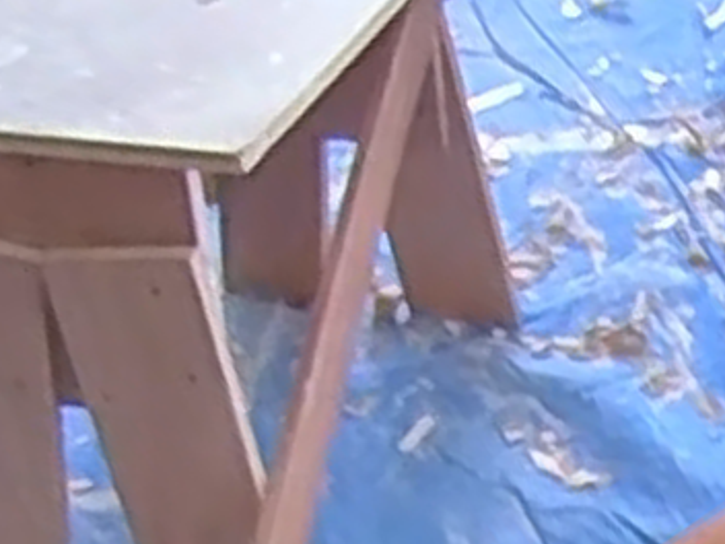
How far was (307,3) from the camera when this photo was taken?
1.38m

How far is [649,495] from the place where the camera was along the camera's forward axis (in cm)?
153.5

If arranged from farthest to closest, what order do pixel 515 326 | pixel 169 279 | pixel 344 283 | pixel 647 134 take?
pixel 647 134 → pixel 515 326 → pixel 344 283 → pixel 169 279

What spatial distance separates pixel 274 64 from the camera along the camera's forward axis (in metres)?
1.30

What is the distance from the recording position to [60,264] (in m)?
1.33

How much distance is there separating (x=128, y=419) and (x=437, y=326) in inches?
20.55

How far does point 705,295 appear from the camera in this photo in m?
1.80

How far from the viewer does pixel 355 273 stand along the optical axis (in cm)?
145.6

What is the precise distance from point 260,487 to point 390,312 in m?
0.53

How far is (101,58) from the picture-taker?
1.35 m

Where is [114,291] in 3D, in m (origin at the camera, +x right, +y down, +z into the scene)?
(-0.195, 0.015, 1.317)

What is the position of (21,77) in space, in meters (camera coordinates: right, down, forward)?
(-0.266, -0.154, 1.306)

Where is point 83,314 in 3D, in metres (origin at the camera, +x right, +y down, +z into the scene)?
(-0.224, 0.033, 1.352)

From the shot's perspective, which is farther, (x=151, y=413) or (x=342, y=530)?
(x=342, y=530)

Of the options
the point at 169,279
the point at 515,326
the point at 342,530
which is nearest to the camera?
the point at 169,279

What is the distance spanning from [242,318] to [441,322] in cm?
24.0

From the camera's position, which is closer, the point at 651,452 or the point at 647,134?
the point at 651,452

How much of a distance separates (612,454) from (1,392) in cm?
58.5

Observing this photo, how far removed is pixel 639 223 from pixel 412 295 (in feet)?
1.05

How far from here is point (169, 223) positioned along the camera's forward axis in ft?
4.60

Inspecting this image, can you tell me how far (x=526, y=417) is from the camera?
1.68 meters

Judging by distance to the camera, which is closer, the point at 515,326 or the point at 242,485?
the point at 242,485

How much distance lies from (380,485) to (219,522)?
0.26 meters
